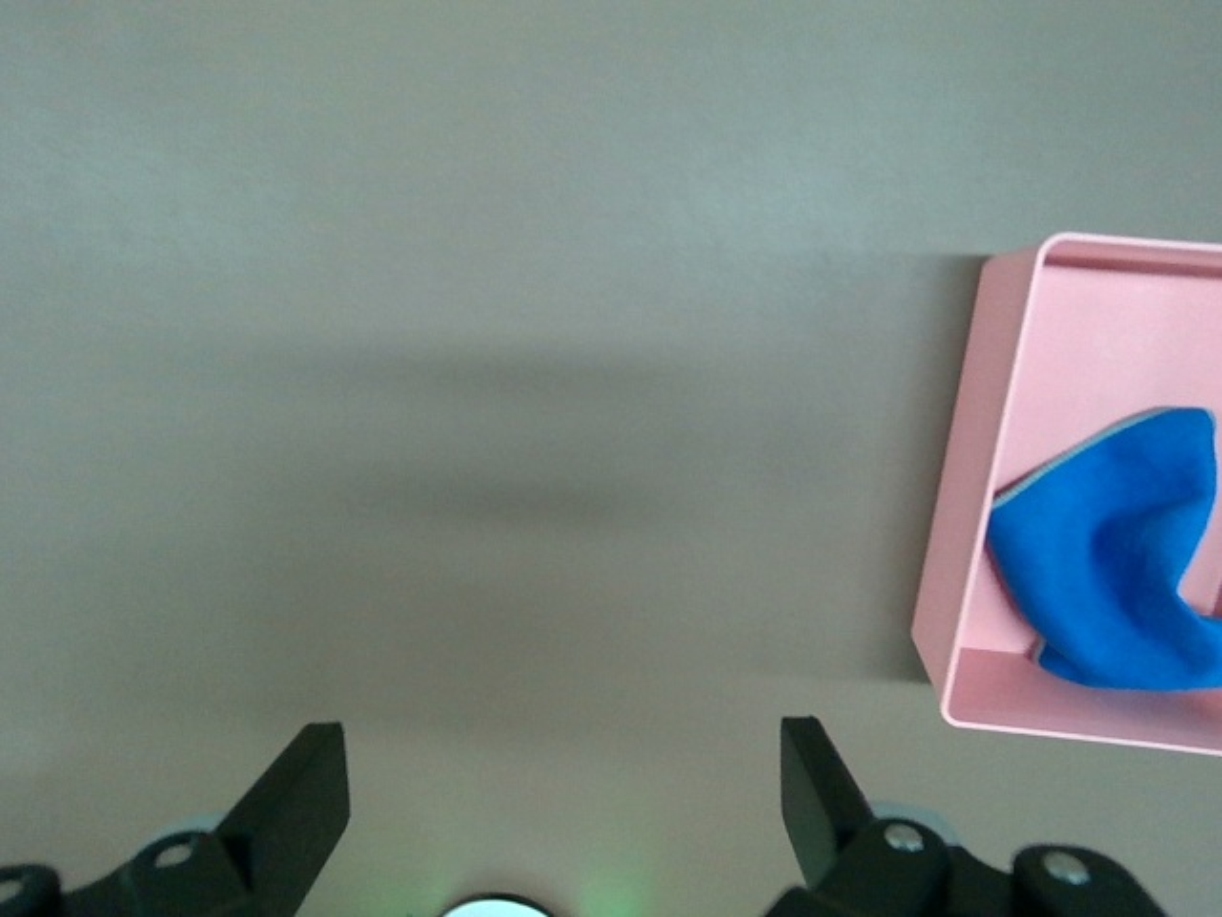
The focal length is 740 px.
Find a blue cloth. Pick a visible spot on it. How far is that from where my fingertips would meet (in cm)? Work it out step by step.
Where the fingertips would meet: pixel (566, 730), depth ~ 16.4 cm
Blue cloth: pixel (1096, 533), depth ~ 54.0 cm
Forward = object depth - fingertip depth = 54.0 - 16.4 = 37.6 cm
Right of the fingertips ~ 36.6 cm
Down from the fingertips ~ -0.6 cm
Straight-line distance = sqrt(forward**2 + right**2 + down**2) = sqrt(37.6**2 + 36.6**2 + (-0.6)**2) = 52.5 cm
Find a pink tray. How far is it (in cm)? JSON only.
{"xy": [1096, 329], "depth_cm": 52.2}
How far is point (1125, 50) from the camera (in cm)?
47.8
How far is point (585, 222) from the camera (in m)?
0.53
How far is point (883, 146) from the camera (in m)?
0.50
